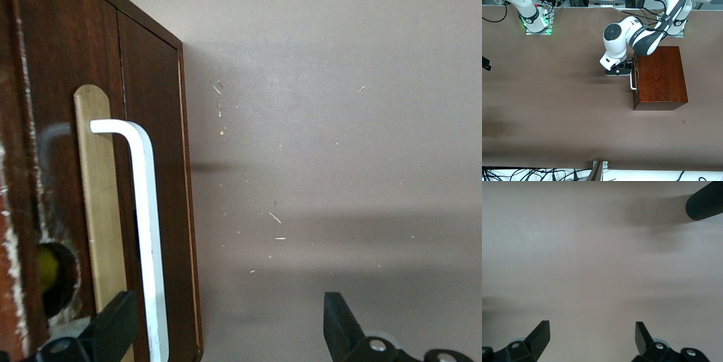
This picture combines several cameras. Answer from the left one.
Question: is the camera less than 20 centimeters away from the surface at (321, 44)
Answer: No

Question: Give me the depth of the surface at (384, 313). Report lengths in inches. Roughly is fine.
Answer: The surface at (384, 313) appears at a camera distance of 12 inches.

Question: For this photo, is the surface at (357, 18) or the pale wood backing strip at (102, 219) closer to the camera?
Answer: Comparing how far the surface at (357, 18) and the pale wood backing strip at (102, 219) are from the camera, the nearer is the pale wood backing strip at (102, 219).

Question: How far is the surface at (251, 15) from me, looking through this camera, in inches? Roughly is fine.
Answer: The distance from the camera to the surface at (251, 15) is 12 inches.

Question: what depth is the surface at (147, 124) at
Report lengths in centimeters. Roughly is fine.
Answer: The distance from the camera to the surface at (147, 124) is 26 centimeters.

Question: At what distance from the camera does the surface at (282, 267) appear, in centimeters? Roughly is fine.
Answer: From where the picture was taken, the surface at (282, 267) is about 33 centimeters away.

